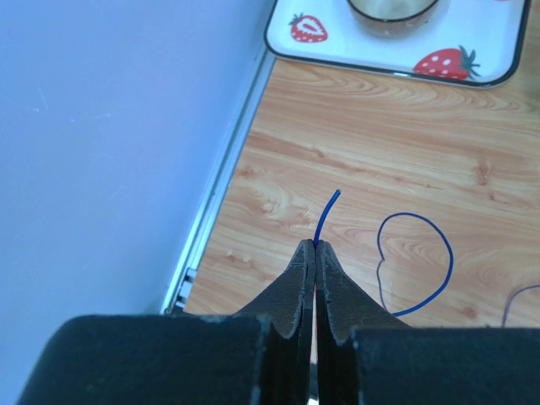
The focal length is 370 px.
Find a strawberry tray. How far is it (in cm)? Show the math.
Location: (462, 51)
Edge pixels: (266, 43), (522, 43)
Apparent size = 522 - 266 = 256 px
True size ≈ 34.9 cm
Distance = focal length × true size / apparent size = 370 × 34.9 / 256 = 50.4 cm
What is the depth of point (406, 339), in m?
0.03
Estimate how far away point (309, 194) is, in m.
0.49
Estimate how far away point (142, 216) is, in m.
0.45
